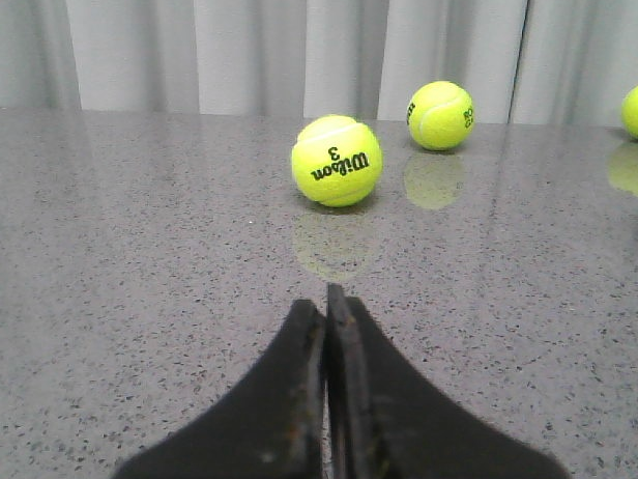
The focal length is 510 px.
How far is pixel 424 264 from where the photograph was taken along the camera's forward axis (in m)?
0.33

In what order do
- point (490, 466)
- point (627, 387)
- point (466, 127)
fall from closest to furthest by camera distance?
point (490, 466) < point (627, 387) < point (466, 127)

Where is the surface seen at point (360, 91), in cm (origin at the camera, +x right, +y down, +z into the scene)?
(5.4, -19.2, 65.1)

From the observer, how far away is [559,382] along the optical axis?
230 millimetres

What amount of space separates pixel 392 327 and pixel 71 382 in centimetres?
15.4

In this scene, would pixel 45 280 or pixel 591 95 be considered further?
pixel 591 95

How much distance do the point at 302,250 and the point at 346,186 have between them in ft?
0.21

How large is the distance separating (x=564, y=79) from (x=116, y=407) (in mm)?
621

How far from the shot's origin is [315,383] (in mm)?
88

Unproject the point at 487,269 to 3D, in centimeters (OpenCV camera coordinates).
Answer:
(10.5, 1.8, 31.9)

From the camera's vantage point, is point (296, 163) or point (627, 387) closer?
point (627, 387)

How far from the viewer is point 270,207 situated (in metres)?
0.41

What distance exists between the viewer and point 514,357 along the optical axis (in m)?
0.24

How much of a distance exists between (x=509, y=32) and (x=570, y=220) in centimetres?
31.6

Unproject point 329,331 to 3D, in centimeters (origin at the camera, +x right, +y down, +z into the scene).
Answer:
(0.2, 2.0, 11.4)

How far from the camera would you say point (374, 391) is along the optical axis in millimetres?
78

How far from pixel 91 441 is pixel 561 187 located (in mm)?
403

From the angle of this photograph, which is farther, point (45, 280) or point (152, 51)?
point (152, 51)

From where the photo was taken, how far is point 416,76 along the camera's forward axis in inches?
24.77

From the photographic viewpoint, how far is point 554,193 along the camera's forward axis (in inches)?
16.95

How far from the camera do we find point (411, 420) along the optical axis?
7.1 centimetres

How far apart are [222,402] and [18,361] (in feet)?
0.71

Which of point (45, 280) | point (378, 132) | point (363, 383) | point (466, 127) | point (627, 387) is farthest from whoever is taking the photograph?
point (378, 132)
